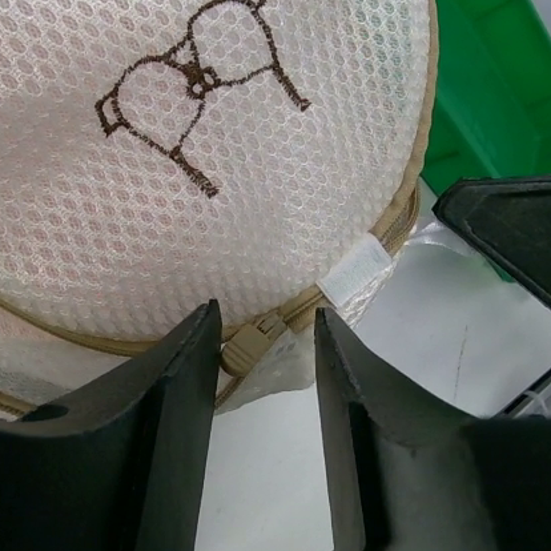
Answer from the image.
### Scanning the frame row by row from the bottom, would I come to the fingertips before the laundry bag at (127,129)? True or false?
True.

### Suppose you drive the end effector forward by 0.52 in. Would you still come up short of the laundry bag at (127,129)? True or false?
true

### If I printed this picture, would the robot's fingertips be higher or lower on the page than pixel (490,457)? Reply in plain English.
In the picture, the robot's fingertips appear higher than pixel (490,457).

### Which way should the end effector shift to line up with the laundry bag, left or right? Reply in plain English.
Pretty sure it's left.

